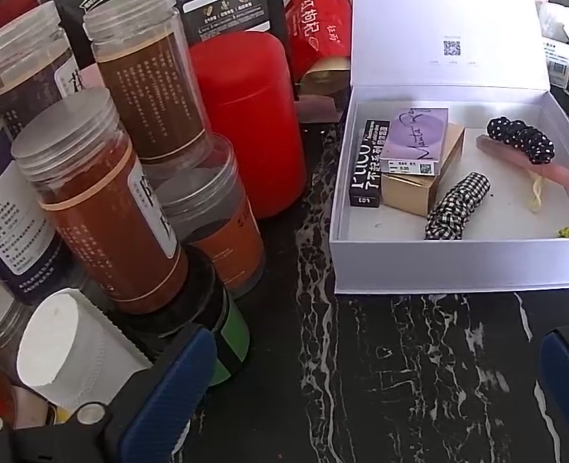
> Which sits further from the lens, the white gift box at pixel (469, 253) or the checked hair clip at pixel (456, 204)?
the checked hair clip
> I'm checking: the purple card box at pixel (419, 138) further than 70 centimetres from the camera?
no
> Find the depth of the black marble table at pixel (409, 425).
around 23 centimetres
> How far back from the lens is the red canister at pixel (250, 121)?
around 30 centimetres
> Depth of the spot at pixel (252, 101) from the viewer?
around 30 centimetres
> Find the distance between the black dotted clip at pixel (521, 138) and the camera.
around 32 centimetres
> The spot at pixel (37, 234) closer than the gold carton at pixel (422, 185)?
yes
